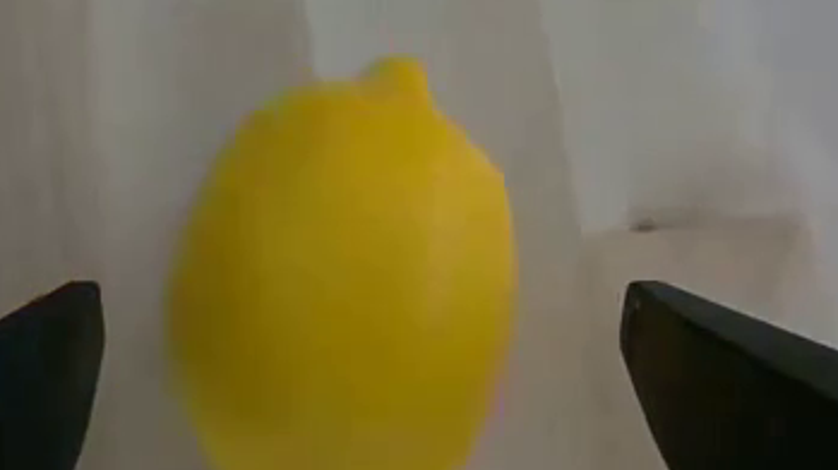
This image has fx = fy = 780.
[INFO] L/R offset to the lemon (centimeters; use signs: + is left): 0.6
